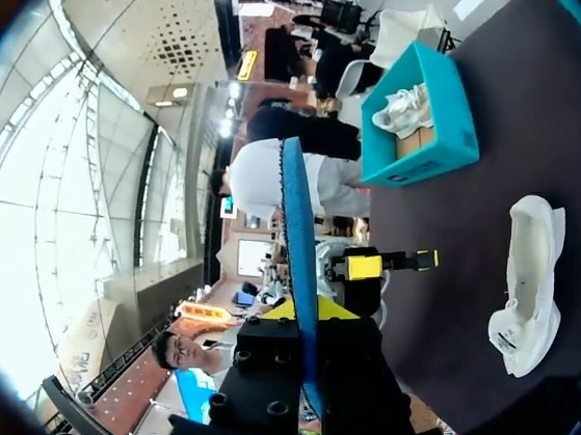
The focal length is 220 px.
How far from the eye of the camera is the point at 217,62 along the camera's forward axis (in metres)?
4.775

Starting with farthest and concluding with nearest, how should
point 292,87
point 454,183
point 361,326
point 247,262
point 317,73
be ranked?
point 247,262, point 292,87, point 317,73, point 454,183, point 361,326

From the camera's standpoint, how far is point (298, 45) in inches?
162.25

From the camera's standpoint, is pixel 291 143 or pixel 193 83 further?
pixel 193 83

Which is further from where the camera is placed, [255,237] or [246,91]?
[255,237]

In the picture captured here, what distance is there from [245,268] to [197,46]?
22.587ft

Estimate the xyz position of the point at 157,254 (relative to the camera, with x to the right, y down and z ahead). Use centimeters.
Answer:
(-391.7, 108.4, 549.8)

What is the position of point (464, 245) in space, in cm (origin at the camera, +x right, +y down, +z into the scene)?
(38.3, 6.4, 37.2)

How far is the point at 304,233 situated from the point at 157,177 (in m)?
6.831

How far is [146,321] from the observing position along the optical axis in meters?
4.166

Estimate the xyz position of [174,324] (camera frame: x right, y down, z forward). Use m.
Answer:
(-2.739, 2.442, 4.102)

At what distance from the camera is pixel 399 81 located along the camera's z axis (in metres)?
0.495

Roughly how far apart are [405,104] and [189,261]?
7.410 meters

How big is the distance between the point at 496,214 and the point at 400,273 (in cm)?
39.5

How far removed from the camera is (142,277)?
4.705m

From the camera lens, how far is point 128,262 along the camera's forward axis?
14.303 ft

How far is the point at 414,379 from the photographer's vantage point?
0.433 metres

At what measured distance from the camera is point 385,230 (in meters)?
0.762

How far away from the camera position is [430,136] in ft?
1.614

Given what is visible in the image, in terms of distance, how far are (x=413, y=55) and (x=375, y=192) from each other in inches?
22.73

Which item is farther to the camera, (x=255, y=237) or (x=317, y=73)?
(x=255, y=237)

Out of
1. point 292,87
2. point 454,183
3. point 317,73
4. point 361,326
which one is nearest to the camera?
point 361,326

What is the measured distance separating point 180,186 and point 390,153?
667.8cm
